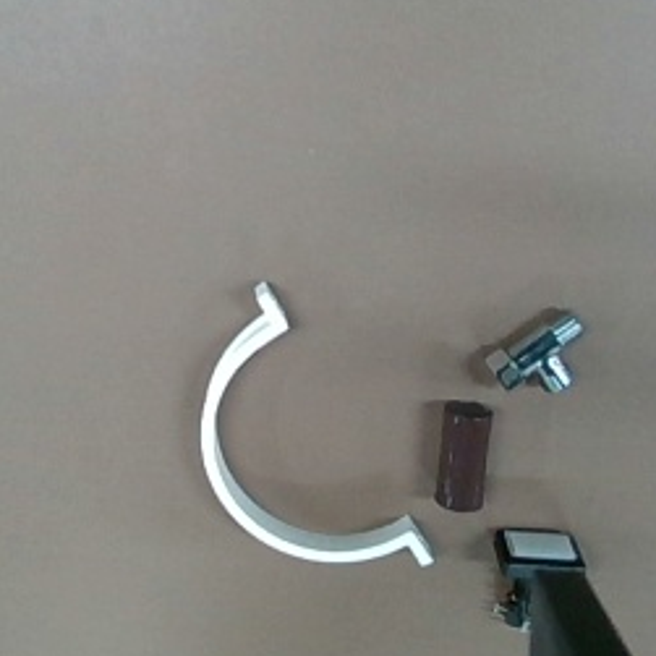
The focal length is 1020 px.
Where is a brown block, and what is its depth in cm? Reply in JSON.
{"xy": [461, 453], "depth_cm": 60.6}
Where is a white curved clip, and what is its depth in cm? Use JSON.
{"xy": [260, 518], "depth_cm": 62.5}
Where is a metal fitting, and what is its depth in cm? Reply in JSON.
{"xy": [537, 354], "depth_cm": 59.9}
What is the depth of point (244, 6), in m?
0.58
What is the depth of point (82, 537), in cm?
63.6
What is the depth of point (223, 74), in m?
0.58
